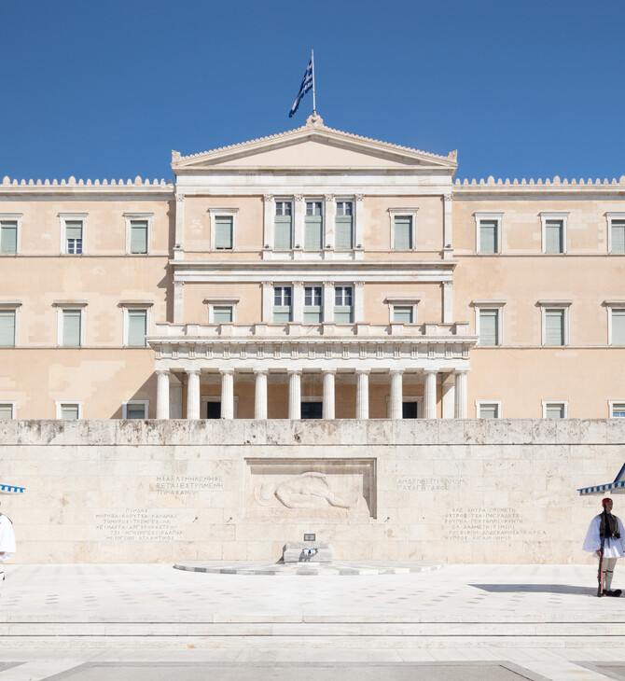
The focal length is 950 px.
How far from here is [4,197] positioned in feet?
166

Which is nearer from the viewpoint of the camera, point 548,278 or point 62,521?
point 62,521

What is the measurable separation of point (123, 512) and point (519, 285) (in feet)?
100

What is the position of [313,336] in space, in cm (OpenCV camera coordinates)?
(7, -20, 4456)

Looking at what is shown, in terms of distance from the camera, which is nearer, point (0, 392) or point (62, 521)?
point (62, 521)

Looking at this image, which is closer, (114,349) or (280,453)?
(280,453)

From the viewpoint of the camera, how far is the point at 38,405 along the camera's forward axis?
48.5 m

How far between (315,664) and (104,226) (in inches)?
1619

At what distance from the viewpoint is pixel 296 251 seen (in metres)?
49.1

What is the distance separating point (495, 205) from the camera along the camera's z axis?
1981 inches

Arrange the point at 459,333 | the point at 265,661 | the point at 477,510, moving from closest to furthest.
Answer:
the point at 265,661 → the point at 477,510 → the point at 459,333

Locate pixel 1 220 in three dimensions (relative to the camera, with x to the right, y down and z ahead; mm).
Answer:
(-16560, -6381, 50500)

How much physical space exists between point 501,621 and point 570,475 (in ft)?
36.0

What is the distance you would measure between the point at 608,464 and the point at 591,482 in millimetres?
647

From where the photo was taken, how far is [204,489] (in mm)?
24406

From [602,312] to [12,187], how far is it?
31667 mm

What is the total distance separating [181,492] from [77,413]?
83.4ft

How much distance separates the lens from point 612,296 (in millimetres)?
49438

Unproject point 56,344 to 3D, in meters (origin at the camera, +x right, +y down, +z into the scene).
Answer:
(-13.23, 0.22, 49.00)

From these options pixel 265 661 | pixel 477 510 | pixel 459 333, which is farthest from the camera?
pixel 459 333

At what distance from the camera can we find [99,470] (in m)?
24.6

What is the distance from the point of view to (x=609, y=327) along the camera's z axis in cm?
4903

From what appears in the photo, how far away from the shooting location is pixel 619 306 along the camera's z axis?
162 ft
